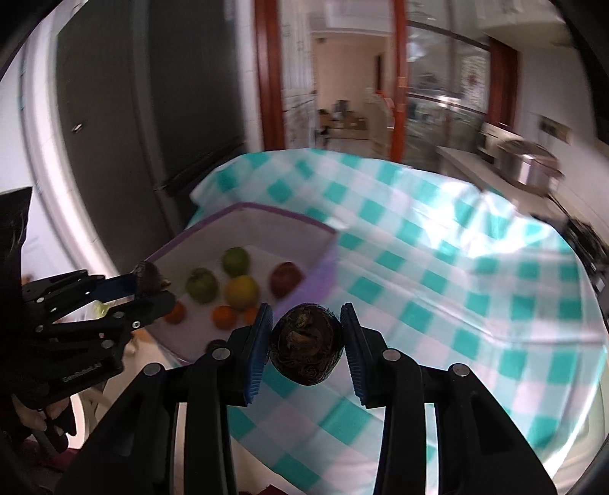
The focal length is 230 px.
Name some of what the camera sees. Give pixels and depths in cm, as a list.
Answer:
- dark fridge [152,114]: 46.9 cm

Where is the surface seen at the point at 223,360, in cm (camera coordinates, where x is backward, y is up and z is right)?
(-7.3, -3.7, -2.9)

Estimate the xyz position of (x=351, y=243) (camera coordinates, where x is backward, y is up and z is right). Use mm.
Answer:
(-551, 22, 107)

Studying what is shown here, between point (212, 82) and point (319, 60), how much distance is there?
192.09 inches

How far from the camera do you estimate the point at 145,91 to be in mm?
416

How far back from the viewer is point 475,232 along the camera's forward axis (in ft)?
1.492

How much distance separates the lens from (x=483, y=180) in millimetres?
684

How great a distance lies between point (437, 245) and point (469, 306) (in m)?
0.186

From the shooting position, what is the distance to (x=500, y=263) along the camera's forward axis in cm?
41.0

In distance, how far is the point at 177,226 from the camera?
0.717 meters

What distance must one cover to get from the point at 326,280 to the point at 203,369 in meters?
0.328

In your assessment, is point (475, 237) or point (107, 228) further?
point (107, 228)

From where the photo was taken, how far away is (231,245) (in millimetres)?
510

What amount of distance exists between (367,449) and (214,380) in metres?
0.283

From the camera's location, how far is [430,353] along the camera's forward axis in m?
0.320

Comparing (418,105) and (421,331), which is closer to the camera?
(421,331)

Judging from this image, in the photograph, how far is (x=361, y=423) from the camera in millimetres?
246
